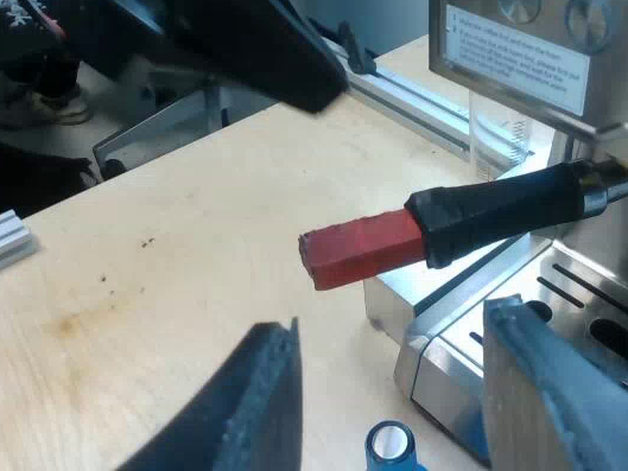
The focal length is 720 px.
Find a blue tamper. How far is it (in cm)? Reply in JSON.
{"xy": [388, 447], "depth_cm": 35.7}
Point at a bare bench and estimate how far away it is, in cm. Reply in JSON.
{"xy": [163, 282], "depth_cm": 55.6}
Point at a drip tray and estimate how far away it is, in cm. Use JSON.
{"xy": [626, 317], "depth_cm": 43.1}
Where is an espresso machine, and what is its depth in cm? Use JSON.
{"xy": [543, 8], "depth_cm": 26.6}
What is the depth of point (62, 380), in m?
0.489
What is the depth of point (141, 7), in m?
0.211
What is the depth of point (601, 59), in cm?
25.7
